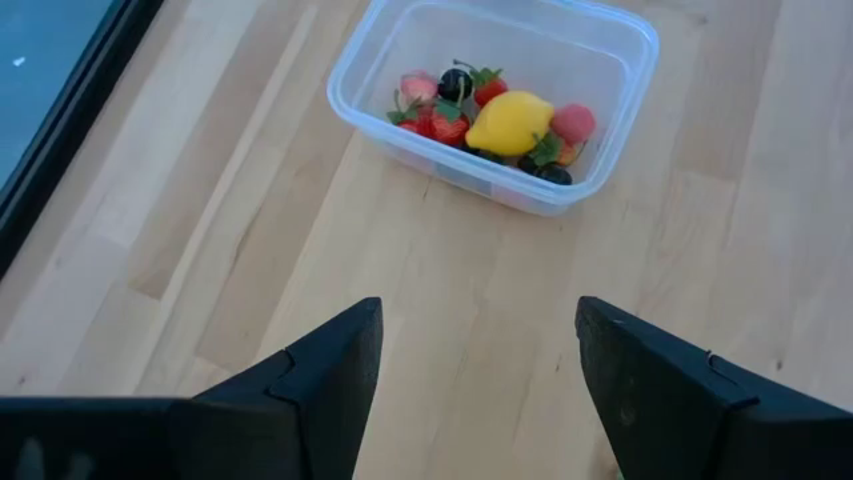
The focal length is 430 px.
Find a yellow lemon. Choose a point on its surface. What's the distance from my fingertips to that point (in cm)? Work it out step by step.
Where the fingertips would meet: pixel (470, 319), depth ≈ 11.0 cm
Yellow lemon: pixel (513, 119), depth ≈ 29.4 cm
Ahead = object depth - fingertip depth = 29.4 - 11.0 = 18.4 cm
Right of the fingertips ≈ 4.7 cm
Down from the fingertips ≈ -10.4 cm
Distance = sqrt(ahead^2 + right^2 + down^2) = sqrt(18.4^2 + 4.7^2 + (-10.4)^2) = 21.7 cm
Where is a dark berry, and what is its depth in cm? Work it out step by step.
Location: (455, 79)
Opposite edges: (451, 101), (461, 69)
Size in the image = sqrt((461 - 451)^2 + (101 - 69)^2) = 34 px
Actual size ≈ 2.5 cm
Depth = focal length * actual size / size in the image = 430 * 2.5 / 34 = 31.6 cm
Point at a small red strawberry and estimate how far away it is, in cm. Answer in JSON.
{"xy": [489, 86], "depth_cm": 32.4}
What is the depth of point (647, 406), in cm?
7.7
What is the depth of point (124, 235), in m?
0.35
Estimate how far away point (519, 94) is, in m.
0.30
